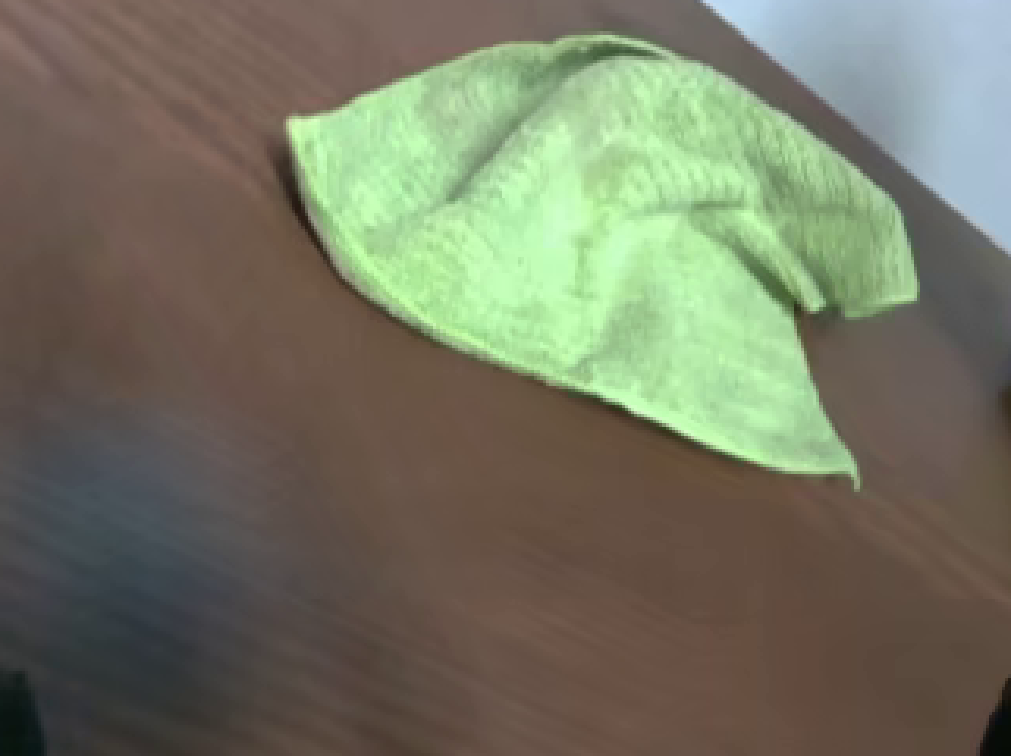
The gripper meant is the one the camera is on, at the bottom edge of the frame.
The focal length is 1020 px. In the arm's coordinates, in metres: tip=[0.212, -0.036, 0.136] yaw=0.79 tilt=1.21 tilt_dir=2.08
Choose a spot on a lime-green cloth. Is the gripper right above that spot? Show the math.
Lime-green cloth: pixel (585, 236)
Spot straight below the gripper: below the picture
Error right in the picture: about 0.147 m
Error up in the picture: about 0.261 m
Picture right, in the arm's axes = (cos(yaw), sin(yaw)) = (cos(0.79), sin(0.79)) = (0.704, 0.710)
Picture up, in the arm's axes = (-sin(yaw), cos(yaw)) = (-0.710, 0.704)
Move = error right * picture right + error up * picture up = 0.147 * (0.704, 0.710) + 0.261 * (-0.710, 0.704) = (-0.082, 0.288) m
Target = tip + move = (0.212, -0.036) + (-0.082, 0.288) = (0.130, 0.252) m
Length of the move = sqrt((-0.082)^2 + 0.288^2) = 0.299 m
Lined up (within 0.02 m)? 0.299 >= 0.02, so no
